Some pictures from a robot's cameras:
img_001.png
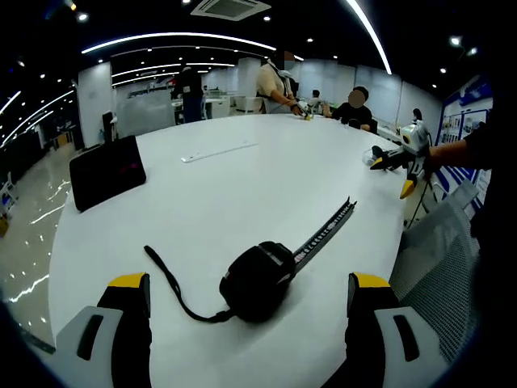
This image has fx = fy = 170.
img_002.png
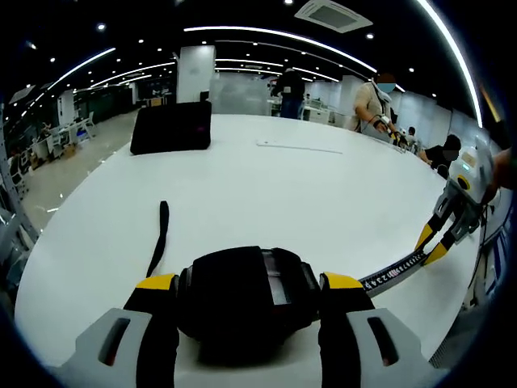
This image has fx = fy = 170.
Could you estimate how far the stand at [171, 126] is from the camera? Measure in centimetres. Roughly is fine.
Approximately 39 centimeters.

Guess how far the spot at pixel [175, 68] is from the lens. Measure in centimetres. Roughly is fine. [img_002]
Approximately 355 centimeters.

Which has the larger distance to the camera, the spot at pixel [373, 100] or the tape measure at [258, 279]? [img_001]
The spot at pixel [373, 100].

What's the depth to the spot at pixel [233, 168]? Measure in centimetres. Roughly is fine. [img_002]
Approximately 35 centimeters.

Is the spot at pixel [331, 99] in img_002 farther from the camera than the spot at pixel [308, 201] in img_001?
Yes.

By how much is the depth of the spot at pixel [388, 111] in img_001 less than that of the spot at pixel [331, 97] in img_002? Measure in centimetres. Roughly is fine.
176 centimeters.

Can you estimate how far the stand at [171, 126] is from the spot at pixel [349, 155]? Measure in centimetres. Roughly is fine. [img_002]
Approximately 61 centimeters.

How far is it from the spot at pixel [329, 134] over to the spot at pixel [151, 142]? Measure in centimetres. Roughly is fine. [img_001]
Approximately 105 centimeters.

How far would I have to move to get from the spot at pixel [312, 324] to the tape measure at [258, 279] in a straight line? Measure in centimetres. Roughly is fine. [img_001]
Approximately 12 centimeters.

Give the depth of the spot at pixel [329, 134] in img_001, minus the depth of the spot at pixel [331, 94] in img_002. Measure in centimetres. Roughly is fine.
-417 centimeters.

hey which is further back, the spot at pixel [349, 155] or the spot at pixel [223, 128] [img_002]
The spot at pixel [223, 128].

